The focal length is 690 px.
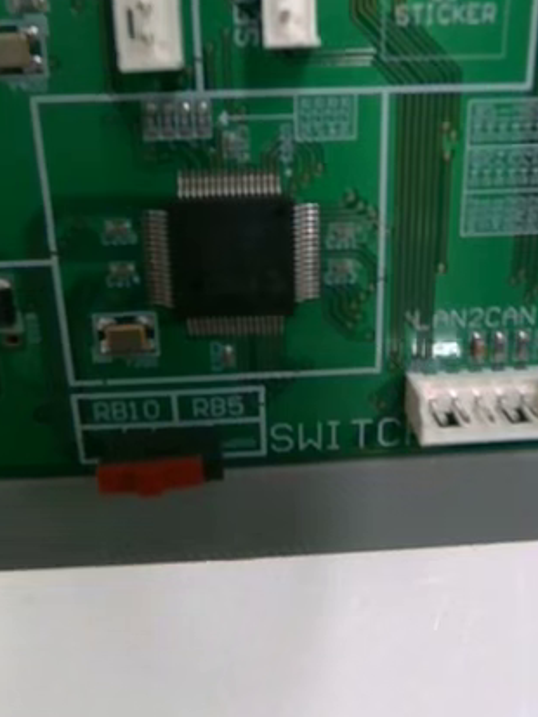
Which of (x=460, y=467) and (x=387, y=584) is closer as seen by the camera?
(x=460, y=467)

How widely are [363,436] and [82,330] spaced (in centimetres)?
2.6

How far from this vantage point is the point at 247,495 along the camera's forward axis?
6.5cm

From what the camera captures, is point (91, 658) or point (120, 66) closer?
point (120, 66)

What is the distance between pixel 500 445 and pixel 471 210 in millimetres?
23

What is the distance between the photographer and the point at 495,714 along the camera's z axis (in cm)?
25.6

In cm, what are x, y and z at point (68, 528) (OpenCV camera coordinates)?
(-1.9, 1.6, 6.6)

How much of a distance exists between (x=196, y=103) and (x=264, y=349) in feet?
0.07

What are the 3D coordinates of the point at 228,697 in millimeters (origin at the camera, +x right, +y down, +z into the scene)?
(-14, 117, 250)

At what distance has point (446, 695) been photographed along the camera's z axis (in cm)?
25.2

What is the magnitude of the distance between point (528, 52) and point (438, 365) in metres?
0.03

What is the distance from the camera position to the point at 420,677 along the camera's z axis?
9.80 inches

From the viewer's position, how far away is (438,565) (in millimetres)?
233

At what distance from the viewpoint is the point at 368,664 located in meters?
0.25

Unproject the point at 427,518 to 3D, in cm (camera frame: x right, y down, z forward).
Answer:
(1.5, 1.5, 6.7)

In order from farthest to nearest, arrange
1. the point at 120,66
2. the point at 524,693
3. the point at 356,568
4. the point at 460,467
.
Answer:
the point at 524,693, the point at 356,568, the point at 460,467, the point at 120,66

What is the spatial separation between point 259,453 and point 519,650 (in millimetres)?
223

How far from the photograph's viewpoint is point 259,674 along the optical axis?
0.810 feet

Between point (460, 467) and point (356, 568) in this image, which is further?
point (356, 568)

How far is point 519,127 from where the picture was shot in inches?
2.00

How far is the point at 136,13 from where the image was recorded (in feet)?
0.14

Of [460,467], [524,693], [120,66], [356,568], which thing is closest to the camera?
[120,66]
